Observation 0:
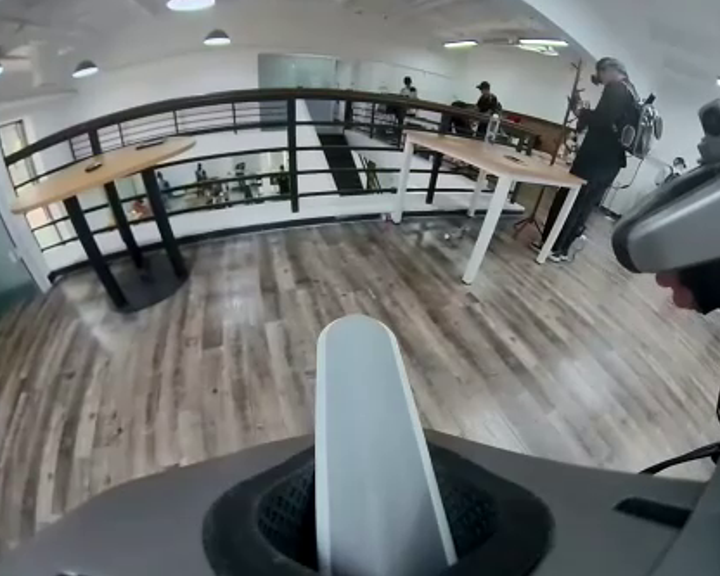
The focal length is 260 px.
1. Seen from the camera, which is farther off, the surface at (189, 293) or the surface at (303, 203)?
the surface at (303, 203)
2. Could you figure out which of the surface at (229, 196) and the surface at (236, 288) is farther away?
the surface at (229, 196)
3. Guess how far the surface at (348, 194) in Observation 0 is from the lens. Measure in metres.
2.5 meters
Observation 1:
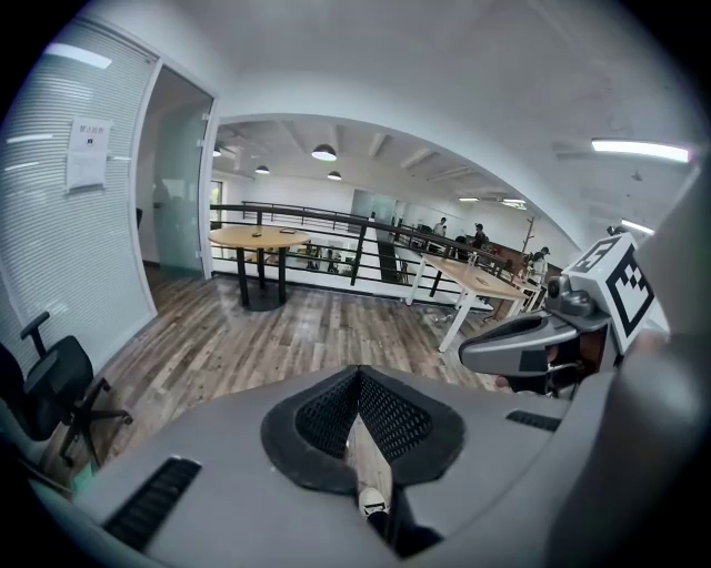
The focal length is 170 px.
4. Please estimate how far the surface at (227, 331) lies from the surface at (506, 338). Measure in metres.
1.7 meters
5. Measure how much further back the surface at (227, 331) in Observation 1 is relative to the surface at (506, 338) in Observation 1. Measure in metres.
1.1 meters
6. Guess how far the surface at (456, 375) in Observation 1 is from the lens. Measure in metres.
1.3 meters
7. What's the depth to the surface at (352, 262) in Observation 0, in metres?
1.7 meters
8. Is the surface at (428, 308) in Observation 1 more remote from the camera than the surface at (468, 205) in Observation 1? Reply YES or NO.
NO
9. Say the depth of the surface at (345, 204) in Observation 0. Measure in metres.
2.2 meters
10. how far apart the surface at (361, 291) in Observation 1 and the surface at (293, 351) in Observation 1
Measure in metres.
1.3 meters
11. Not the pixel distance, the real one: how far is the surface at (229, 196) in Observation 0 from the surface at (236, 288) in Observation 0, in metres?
1.2 meters
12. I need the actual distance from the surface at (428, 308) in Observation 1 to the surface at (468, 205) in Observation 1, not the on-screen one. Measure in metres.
6.6 meters
